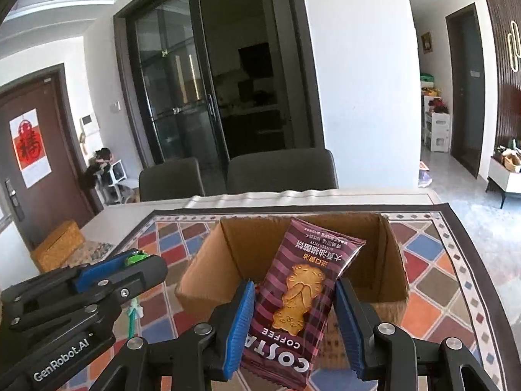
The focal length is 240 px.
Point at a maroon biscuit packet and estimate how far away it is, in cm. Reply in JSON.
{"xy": [295, 294], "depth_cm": 11.2}
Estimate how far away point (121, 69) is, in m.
1.26
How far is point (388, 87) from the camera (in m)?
1.10
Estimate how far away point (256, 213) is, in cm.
65.1
